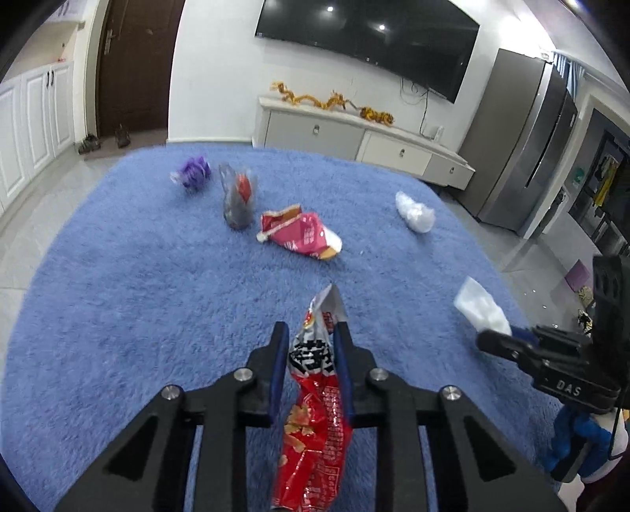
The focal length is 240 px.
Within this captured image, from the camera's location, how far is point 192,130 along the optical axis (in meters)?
1.273

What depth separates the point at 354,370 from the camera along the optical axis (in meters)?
0.082

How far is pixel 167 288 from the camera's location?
0.161 m

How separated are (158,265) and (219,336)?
85 millimetres

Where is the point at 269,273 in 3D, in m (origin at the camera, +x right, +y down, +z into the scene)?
(-0.035, 0.006, 0.196)

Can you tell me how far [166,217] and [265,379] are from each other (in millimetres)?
208

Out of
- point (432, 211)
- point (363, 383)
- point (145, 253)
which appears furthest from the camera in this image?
point (432, 211)

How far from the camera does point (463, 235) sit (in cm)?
34.1

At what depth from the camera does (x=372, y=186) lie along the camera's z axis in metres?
0.364

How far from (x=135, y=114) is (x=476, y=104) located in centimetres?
307.5

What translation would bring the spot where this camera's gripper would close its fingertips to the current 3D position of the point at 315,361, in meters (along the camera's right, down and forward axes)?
(0.002, 0.009, -0.025)

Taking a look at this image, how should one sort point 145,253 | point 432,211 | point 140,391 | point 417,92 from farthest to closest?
point 417,92 → point 432,211 → point 145,253 → point 140,391

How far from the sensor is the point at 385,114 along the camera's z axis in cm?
137.2

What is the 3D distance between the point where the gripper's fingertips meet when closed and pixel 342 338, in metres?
0.032

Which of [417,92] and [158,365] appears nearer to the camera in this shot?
[158,365]

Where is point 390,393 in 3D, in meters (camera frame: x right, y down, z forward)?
(0.025, 0.041, 0.067)

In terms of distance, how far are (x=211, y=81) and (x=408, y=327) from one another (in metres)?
1.624

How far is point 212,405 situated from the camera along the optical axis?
0.061 m

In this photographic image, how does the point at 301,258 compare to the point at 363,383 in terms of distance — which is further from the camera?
the point at 301,258

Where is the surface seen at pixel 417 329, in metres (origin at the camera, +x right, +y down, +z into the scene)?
(0.091, 0.055, 0.189)

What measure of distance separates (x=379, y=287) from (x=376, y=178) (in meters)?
0.257

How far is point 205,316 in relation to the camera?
0.155 m

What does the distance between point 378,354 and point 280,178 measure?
0.832 feet

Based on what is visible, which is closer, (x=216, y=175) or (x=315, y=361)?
(x=315, y=361)

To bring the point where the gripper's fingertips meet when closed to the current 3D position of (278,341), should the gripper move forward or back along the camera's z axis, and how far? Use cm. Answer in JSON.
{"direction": "back", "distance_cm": 3.2}

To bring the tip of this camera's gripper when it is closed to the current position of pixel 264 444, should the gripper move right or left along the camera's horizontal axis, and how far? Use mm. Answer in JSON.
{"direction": "left", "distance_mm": 26}

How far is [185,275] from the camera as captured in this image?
173 mm
